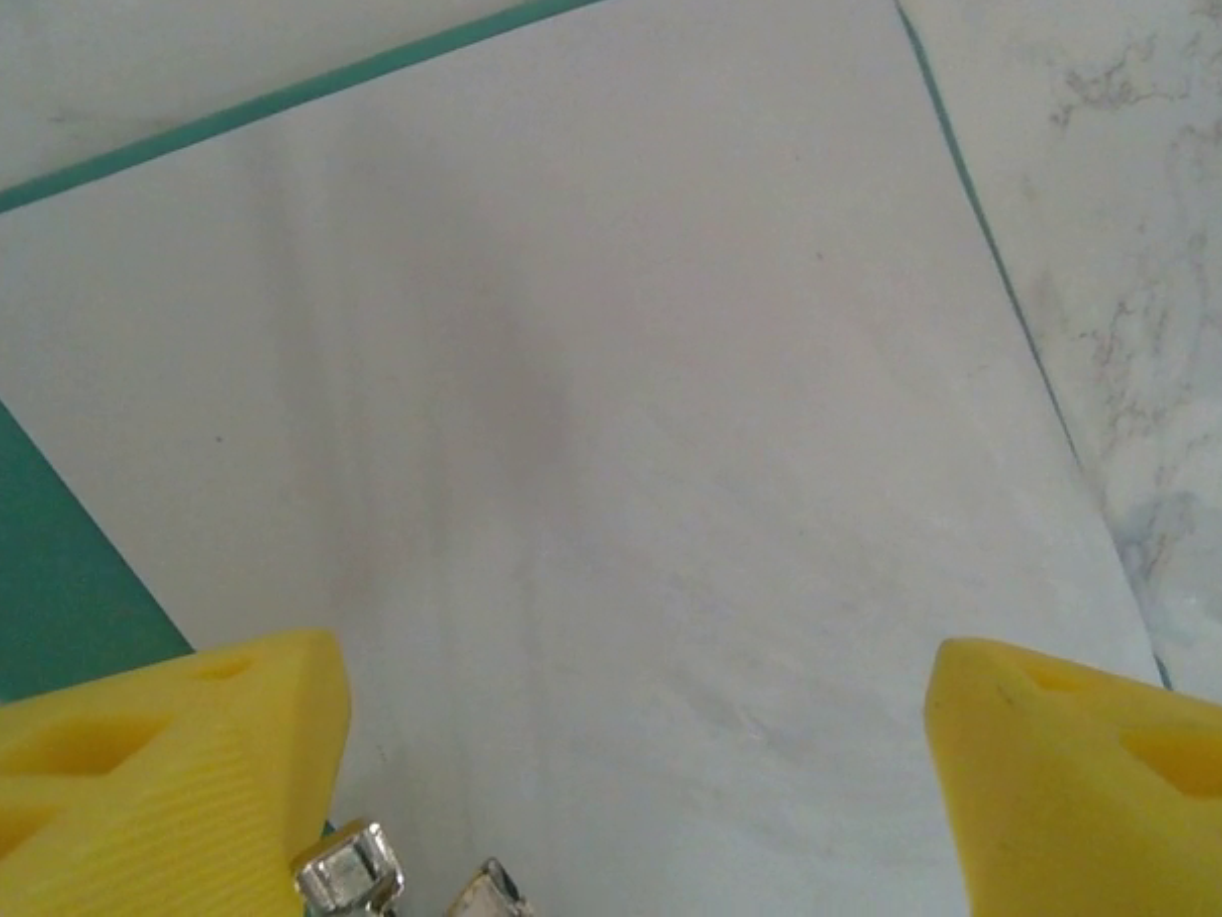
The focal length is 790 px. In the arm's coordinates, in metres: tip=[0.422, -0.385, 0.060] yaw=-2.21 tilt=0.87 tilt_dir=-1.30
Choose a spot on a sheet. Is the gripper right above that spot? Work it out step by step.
Sheet: pixel (594, 392)
Going straight down, the gripper lands at: (488, 634)
Offset right in the picture ~ 0.018 m
Offset up in the picture ~ 0.042 m
Picture right, in the arm's axes = (cos(yaw), sin(yaw)) = (cos(-2.21), sin(-2.21)) = (-0.597, -0.803)
Picture up, in the arm's axes = (-sin(yaw), cos(yaw)) = (0.803, -0.597)
Move = offset right * picture right + offset up * picture up = 0.018 * (-0.597, -0.803) + 0.042 * (0.803, -0.597) = (0.023, -0.040) m
Target = tip + move = (0.422, -0.385) + (0.023, -0.040) = (0.445, -0.425) m
Distance to move = sqrt(0.023**2 + (-0.040)**2) = 0.046 m
Lined up (within 0.02 m)? 0.046 >= 0.02, so no
